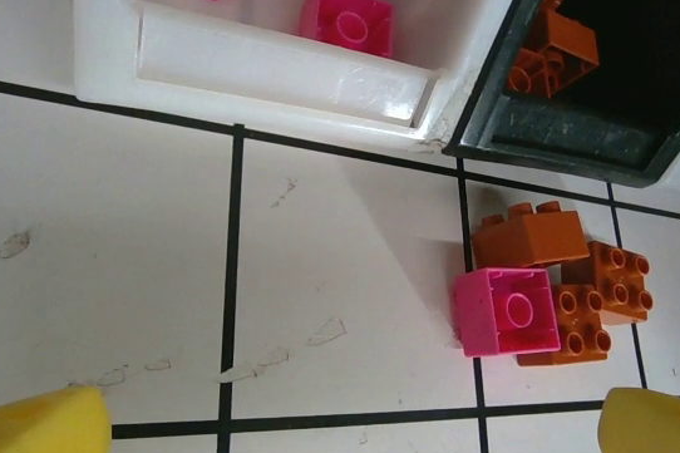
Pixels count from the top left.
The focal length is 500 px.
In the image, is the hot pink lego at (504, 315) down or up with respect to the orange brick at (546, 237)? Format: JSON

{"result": "down"}

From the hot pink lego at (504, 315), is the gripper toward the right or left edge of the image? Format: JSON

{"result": "left"}

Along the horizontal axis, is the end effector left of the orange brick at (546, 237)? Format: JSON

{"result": true}

